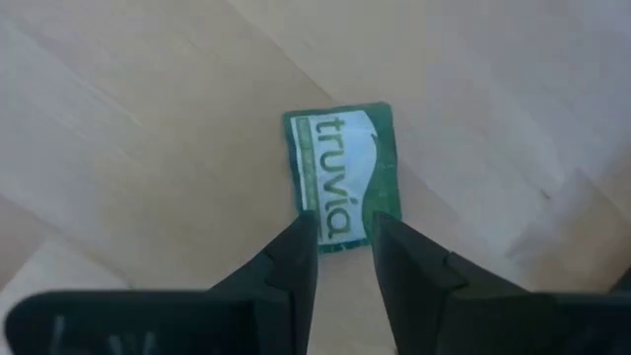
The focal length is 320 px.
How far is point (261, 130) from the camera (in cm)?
10.5
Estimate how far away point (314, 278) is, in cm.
8.6
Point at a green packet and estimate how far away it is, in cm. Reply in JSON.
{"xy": [340, 137], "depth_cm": 10.7}
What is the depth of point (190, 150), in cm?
10.3
